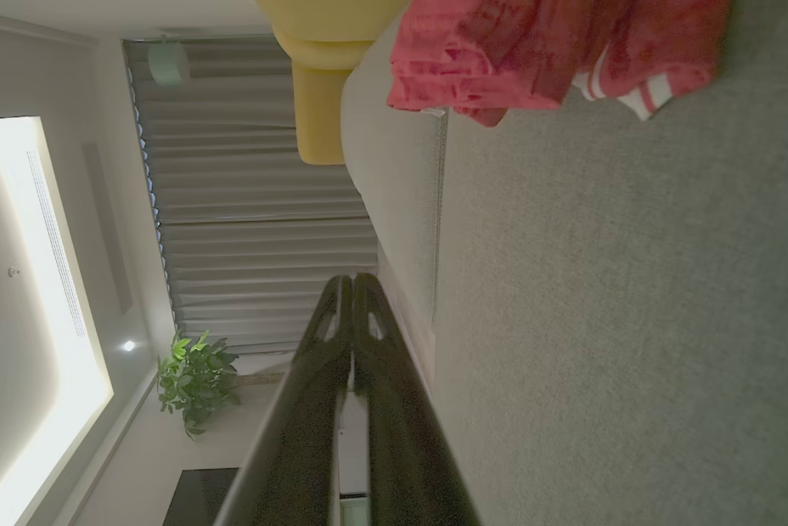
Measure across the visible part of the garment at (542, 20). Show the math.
Real size ≈ 11.4 cm
Edge pixels: (402, 20), (726, 20)
Size in pixels = 726 − 402 = 324 px
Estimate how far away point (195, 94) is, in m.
3.487
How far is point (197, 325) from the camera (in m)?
4.162
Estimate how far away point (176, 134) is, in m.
3.587
